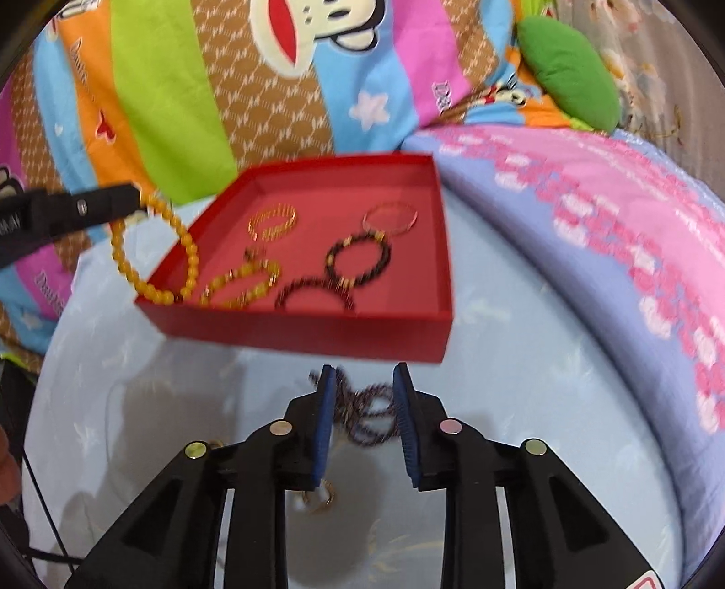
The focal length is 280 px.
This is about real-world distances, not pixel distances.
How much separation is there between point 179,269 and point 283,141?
21.7 centimetres

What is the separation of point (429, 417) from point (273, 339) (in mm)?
123

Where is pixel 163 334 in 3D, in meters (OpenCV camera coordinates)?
(-0.180, 0.034, 0.210)

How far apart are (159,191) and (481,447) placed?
19.61 inches

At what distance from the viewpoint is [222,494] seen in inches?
2.36

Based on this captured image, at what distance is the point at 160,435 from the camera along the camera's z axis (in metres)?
0.150

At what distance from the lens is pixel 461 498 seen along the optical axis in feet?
0.158

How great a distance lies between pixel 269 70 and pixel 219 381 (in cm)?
36.8

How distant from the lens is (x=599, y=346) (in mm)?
155

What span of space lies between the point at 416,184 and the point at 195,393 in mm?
315

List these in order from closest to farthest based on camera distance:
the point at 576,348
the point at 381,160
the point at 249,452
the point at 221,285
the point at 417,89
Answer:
the point at 249,452
the point at 576,348
the point at 221,285
the point at 381,160
the point at 417,89

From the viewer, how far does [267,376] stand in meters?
0.179

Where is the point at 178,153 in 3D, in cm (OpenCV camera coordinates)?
(-26.4, -20.5, 30.8)

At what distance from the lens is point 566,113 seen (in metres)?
0.429

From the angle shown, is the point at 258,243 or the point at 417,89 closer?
the point at 258,243

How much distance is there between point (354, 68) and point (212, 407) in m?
0.413

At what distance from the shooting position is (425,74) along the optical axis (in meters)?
0.332

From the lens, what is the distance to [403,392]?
97 mm

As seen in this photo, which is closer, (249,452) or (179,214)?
(249,452)

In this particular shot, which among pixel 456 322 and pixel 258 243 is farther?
pixel 258 243

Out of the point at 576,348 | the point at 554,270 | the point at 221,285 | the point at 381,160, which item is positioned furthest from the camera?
the point at 381,160

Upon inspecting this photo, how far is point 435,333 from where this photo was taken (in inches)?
5.75

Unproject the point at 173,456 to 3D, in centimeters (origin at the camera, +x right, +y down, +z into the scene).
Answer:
(-13.1, 11.0, 13.9)
